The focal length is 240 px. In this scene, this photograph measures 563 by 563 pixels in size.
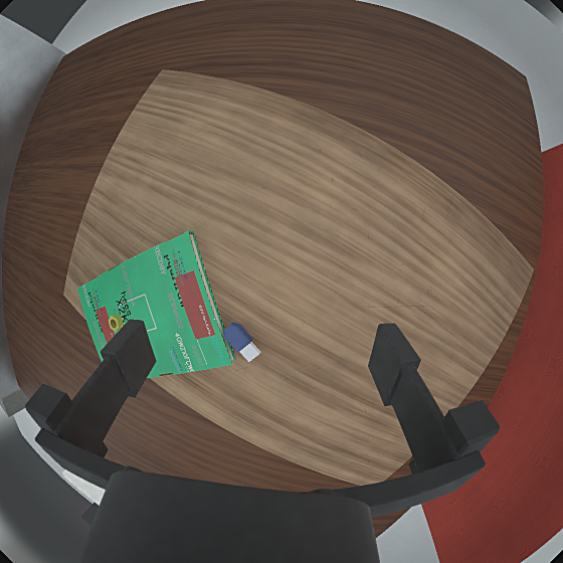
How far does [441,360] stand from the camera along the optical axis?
19.7cm

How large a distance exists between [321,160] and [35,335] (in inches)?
22.05

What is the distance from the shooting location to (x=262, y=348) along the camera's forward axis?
8.61 inches

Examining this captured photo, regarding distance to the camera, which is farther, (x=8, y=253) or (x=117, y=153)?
(x=8, y=253)

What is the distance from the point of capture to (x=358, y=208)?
0.194 meters

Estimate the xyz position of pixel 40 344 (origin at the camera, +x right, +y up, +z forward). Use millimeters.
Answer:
(-458, -120, 286)

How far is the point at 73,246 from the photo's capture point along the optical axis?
0.792 ft

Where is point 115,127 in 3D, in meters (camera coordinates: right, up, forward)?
(-0.218, 0.202, 0.218)

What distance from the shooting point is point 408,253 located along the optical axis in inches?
7.56

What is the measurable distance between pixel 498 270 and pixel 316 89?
0.261 meters

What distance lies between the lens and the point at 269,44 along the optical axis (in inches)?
7.22

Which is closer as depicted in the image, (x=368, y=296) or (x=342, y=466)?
(x=368, y=296)

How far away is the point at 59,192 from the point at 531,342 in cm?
86.2

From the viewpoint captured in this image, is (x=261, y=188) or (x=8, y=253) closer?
(x=261, y=188)

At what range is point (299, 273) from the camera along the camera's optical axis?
8.14 inches

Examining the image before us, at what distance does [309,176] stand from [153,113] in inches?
8.03

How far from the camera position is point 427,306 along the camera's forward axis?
19.4 cm
